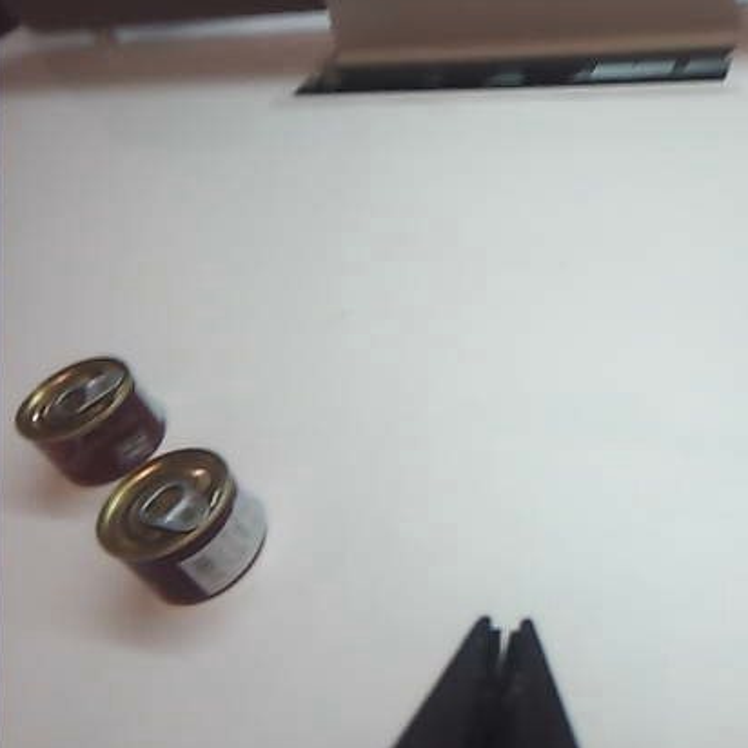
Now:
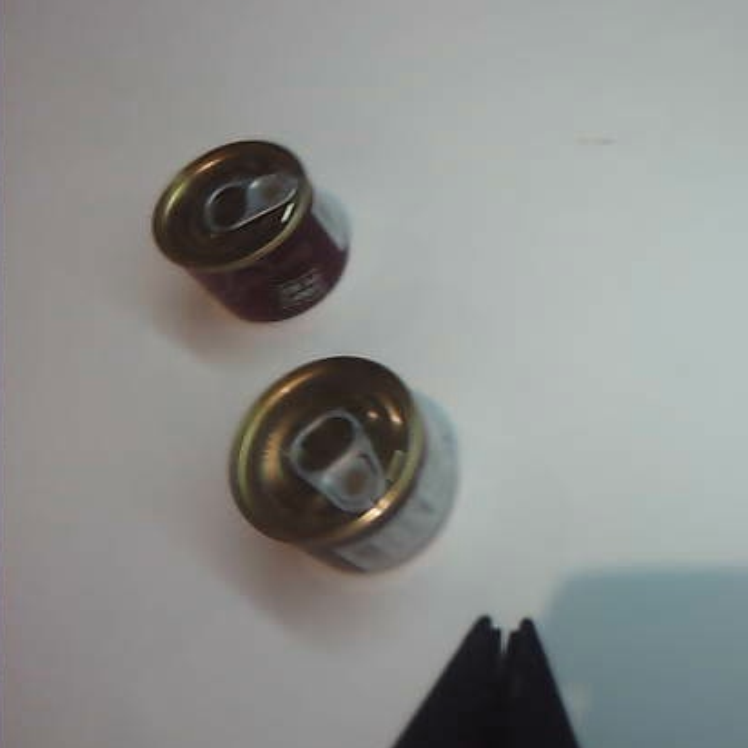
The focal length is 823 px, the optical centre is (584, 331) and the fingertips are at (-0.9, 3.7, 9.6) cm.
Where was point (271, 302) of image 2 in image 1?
[110, 460]
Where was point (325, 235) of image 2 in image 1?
[147, 409]
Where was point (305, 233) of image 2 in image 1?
[132, 404]
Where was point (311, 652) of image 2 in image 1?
[165, 662]
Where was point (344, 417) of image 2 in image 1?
[177, 484]
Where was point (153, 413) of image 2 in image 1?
[23, 561]
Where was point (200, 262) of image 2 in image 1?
[55, 432]
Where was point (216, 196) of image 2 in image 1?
[64, 396]
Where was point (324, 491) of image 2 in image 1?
[165, 526]
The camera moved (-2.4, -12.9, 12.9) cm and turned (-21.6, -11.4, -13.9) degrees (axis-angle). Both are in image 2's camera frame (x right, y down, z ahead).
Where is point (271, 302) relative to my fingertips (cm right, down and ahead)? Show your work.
Match in image 1: (110, 460)
Lens distortion: small
Corrected for the turn = (110, 460) rotated by (21.6, 11.4, 13.9) degrees = (317, 56)
Disparity in y = 56 − 302 = -246 px
Pixels from centre = 56 − 331 = -275 px
Depth = (focal length × move down − pixels from centre × move ahead) ÷ disparity = (823 × (-12.9) − (-275) × 12.9) ÷ (-246) = (-10616.7 − (-3547.5)) ÷ (-246) = -7069.2 ÷ (-246) = 28.7 cm
Right of the camera = (x − centre x) × depth ÷ focal length = (271 − 584) × 28.7 ÷ 823 = -10.9 cm
Down from the camera = (y − centre y) × depth ÷ focal length = (302 − 331) × 28.7 ÷ 823 = -1.0 cm
From the fingertips = (right, down, depth) − fingertips = (-10.9, -1.0, 28.7) − (-0.9, 3.7, 9.6) = (-10.0, -4.7, 19.1) cm
Would closing now pinch that exact spot? no
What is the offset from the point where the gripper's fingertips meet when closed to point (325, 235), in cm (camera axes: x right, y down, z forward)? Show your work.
Match in image 1: (147, 409)
Lens distortion: small
Corrected for the turn = (147, 409) rotated by (21.6, 11.4, 13.9) degrees = (353, 13)
Disparity in y = 13 − 235 = -222 px
Pixels from centre = 13 − 331 = -318 px
Depth = (focal length × move down − pixels from centre × move ahead) ÷ disparity = (823 × (-12.9) − (-318) × 12.9) ÷ (-222) = (-10616.7 − (-4102.2)) ÷ (-222) = -6514.5 ÷ (-222) = 29.3 cm
Right of the camera = (x − centre x) × depth ÷ focal length = (325 − 584) × 29.3 ÷ 823 = -9.2 cm
Down from the camera = (y − centre y) × depth ÷ focal length = (235 − 331) × 29.3 ÷ 823 = -3.4 cm
From the fingertips = (right, down, depth) − fingertips = (-9.2, -3.4, 29.3) − (-0.9, 3.7, 9.6) = (-8.3, -7.1, 19.7) cm
Would closing now pinch that exact spot? no
